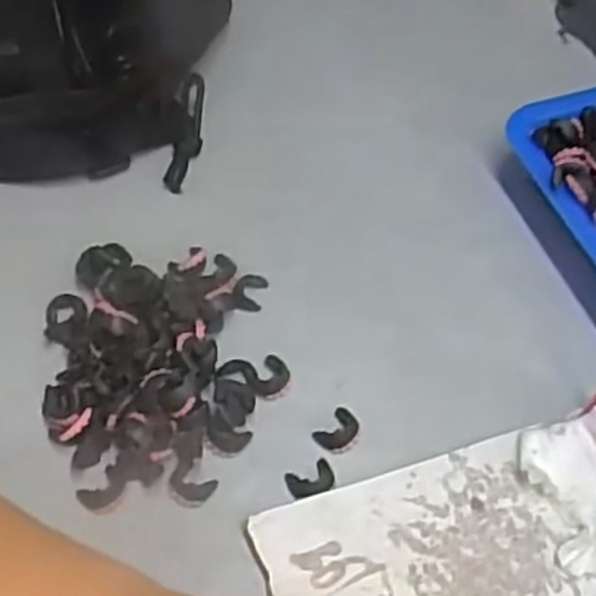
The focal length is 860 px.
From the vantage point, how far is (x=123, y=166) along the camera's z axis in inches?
15.07

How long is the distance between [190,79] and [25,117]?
76 millimetres

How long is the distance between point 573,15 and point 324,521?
0.315 metres

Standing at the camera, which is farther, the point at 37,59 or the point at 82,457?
the point at 37,59

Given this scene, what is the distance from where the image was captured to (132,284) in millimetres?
335

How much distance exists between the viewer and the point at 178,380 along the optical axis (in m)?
0.297

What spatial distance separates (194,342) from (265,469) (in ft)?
0.178

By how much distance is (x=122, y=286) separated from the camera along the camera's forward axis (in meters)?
0.335

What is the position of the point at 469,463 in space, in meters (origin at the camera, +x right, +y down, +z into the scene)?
(0.059, 0.057, 0.295)

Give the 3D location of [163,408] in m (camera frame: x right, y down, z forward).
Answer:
(-0.046, 0.038, 0.296)

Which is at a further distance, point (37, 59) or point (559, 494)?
point (37, 59)

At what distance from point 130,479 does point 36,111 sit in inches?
6.62

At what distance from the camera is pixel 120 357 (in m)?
0.312

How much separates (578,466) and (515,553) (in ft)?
0.124

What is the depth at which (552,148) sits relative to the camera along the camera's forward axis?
1.155 feet

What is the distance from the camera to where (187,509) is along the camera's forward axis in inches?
11.43

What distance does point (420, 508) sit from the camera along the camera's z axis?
0.942 ft

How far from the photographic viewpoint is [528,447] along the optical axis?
0.964 feet

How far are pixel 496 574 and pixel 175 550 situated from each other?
104mm

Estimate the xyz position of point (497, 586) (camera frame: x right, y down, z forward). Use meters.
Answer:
(0.063, 0.092, 0.272)
